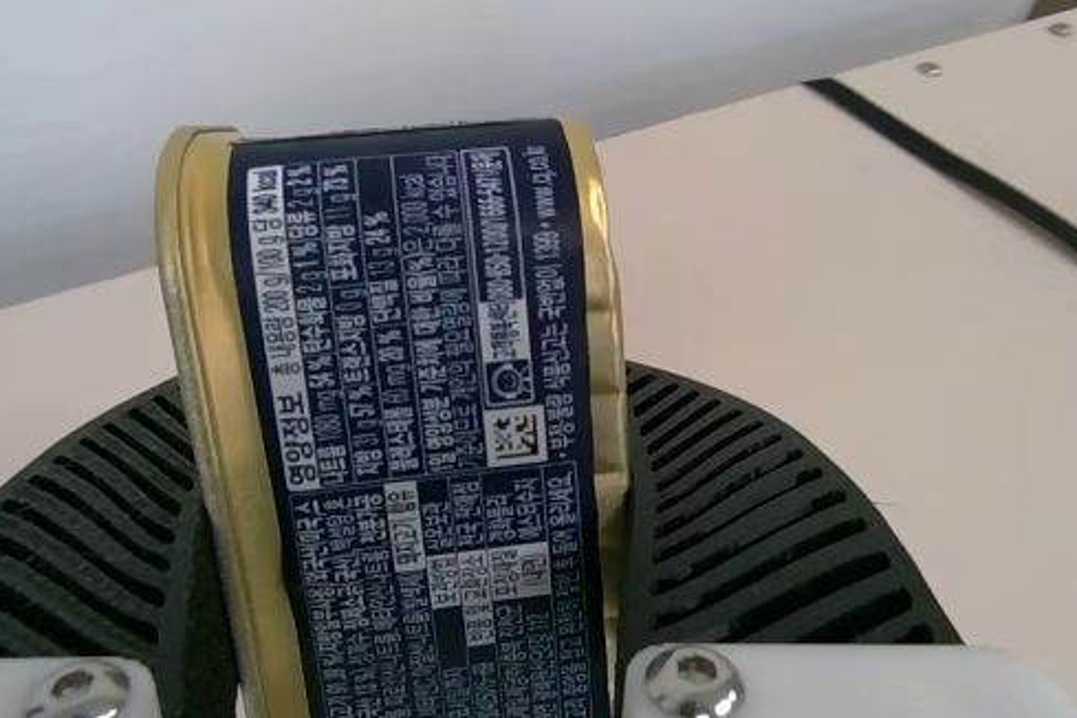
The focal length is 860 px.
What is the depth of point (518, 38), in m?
0.426
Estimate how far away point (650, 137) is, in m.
0.434
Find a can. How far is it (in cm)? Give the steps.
Location: (426, 481)
Opposite edges: (205, 493), (627, 423)
Size in the image = sqrt((627 - 205)^2 + (493 - 423)^2) = 428 px
Physical size ≈ 4.7 cm
Distance = focal length * physical size / size in the image = 860 * 4.7 / 428 = 9.4 cm
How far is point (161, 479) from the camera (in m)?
0.099
